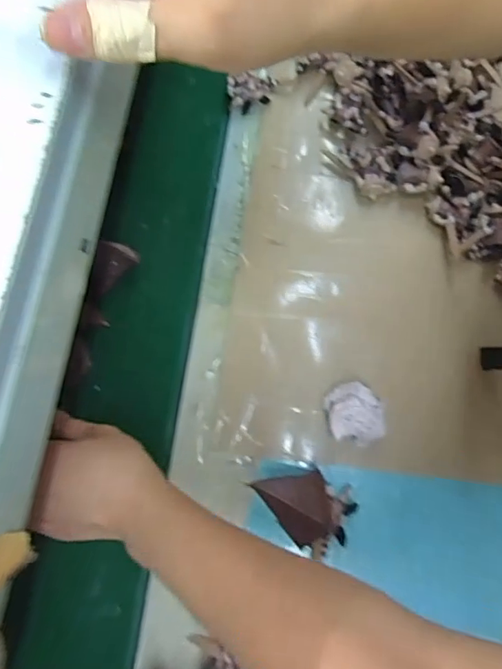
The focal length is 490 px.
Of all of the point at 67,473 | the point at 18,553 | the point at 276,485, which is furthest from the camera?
the point at 276,485

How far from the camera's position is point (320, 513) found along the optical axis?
0.464 m

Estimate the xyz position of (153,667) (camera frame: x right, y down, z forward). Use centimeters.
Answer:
(-8.2, 29.2, 51.8)

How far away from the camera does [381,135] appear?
1.798ft

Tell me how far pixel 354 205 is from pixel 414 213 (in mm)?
71

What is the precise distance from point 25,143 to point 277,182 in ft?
1.327

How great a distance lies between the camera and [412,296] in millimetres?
535

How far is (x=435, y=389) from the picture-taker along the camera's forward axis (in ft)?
1.711

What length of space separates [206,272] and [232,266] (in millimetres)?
29

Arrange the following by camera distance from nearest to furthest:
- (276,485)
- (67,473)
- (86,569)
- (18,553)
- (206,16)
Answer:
(206,16) → (18,553) → (67,473) → (276,485) → (86,569)

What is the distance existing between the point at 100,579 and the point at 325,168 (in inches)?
18.99

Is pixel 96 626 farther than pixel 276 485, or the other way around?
pixel 96 626

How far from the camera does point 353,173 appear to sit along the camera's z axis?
0.551m

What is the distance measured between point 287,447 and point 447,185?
337 mm

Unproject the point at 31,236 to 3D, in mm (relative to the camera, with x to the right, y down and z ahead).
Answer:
(-81, -39, 190)

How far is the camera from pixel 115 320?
1.832 ft

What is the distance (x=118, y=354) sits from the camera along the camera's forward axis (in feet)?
1.841

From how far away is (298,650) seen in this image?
1.003 ft

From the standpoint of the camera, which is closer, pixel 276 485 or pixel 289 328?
pixel 276 485

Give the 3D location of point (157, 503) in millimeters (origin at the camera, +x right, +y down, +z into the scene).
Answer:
(-61, 109, 370)

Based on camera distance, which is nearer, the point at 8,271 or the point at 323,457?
the point at 8,271

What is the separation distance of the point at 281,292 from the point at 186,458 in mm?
192

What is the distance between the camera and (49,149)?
7.53 inches
